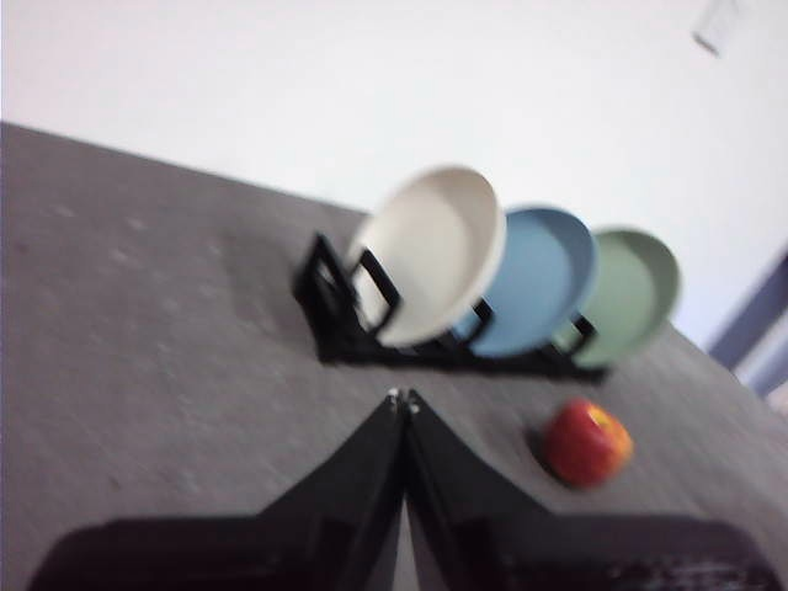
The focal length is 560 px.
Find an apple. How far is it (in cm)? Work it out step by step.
Pixel: (586, 442)
Edge pixels: (556, 473), (613, 416)
Apparent size = √((613 − 556)² + (473 − 416)²) = 81 px
Real size ≈ 7.5 cm
Depth = focal length × real size ÷ apparent size = 560 × 7.5 ÷ 81 = 51.9 cm
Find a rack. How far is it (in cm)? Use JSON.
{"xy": [324, 289], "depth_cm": 55.0}
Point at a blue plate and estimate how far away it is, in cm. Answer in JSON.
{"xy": [546, 277], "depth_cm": 61.9}
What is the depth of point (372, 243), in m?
0.616
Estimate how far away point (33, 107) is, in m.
0.643
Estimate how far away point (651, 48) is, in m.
0.956
